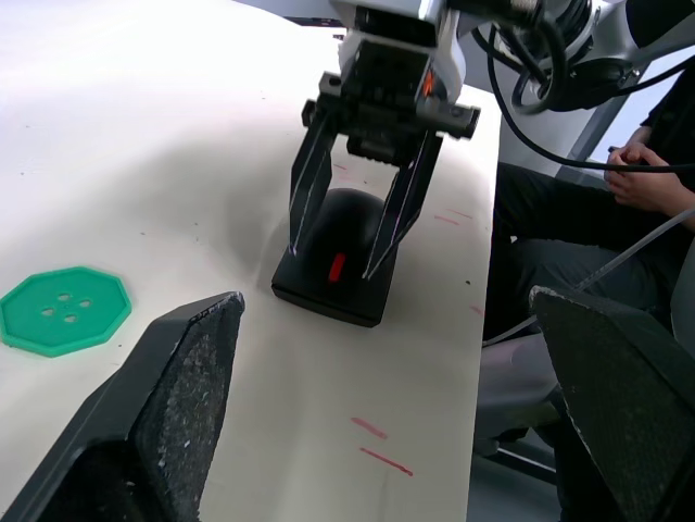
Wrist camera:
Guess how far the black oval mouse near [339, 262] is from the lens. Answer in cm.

23.3 centimeters

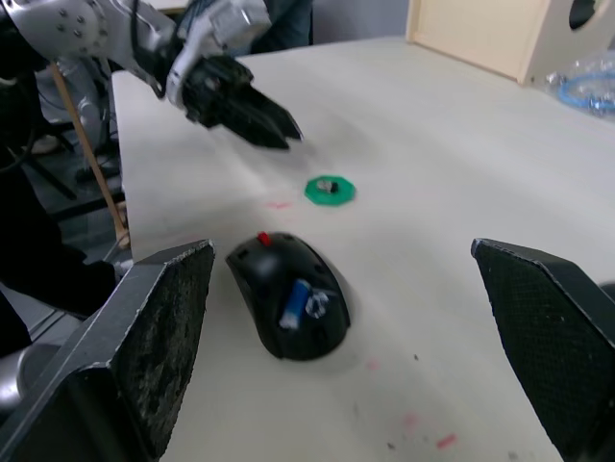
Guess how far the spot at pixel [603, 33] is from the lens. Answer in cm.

55.5 centimeters

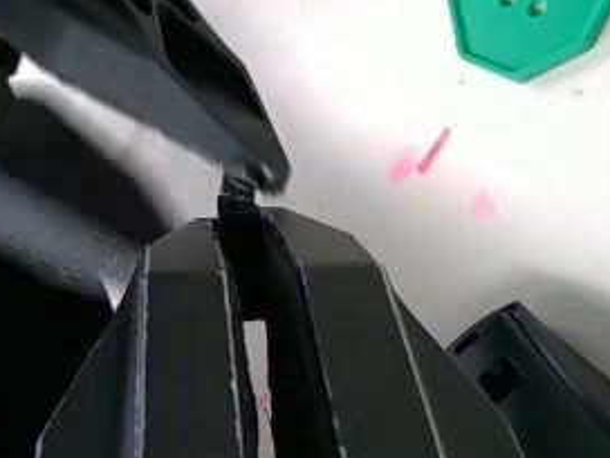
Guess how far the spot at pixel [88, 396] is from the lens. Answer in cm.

6.7 centimeters

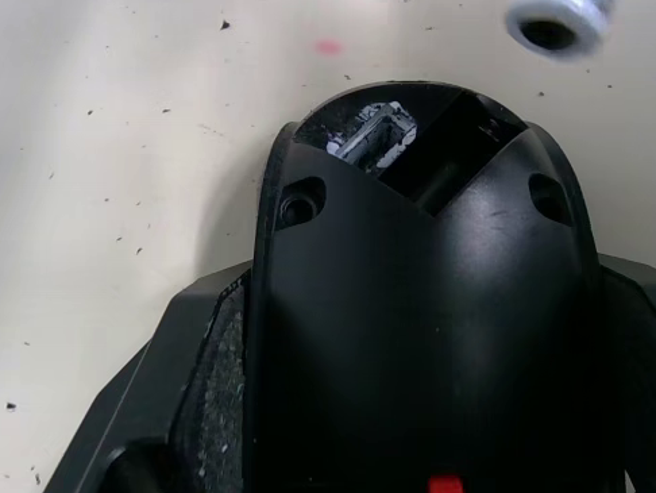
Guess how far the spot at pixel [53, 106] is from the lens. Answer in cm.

12.7 centimeters

